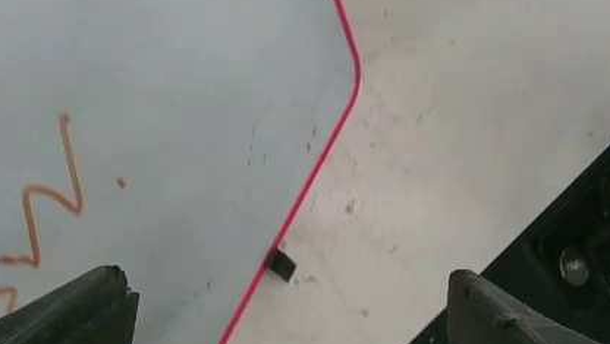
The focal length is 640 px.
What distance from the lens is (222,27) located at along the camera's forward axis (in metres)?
0.298

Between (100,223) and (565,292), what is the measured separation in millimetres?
372

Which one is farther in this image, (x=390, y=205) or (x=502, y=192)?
(x=502, y=192)

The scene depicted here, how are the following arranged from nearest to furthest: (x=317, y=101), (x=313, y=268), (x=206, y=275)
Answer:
(x=206, y=275), (x=317, y=101), (x=313, y=268)

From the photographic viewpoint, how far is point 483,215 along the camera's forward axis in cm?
47.2

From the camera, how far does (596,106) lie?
549 millimetres

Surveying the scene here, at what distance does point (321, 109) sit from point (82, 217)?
7.06 inches

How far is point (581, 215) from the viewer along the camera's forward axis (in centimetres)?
50.2

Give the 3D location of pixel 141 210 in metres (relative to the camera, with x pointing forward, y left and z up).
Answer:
(0.271, 0.070, -0.016)

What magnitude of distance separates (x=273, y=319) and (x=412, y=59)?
0.222 meters

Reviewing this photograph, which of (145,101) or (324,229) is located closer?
(145,101)

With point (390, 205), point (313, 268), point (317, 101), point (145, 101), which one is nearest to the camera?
point (145, 101)

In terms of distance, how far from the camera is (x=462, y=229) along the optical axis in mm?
462

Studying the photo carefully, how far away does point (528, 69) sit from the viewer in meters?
0.527

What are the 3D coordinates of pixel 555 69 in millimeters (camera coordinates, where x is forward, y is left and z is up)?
(539, -211, 86)

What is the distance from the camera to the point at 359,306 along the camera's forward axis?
415 mm

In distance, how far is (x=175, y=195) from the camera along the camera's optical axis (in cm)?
28.9

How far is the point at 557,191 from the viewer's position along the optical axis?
509 mm

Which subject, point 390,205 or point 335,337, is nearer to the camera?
point 335,337

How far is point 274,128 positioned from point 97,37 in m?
0.136

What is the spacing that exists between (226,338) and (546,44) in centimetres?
37.2

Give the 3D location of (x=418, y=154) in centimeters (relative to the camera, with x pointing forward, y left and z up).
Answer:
(46.3, -8.3, 1.2)

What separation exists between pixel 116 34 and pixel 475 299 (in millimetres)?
178
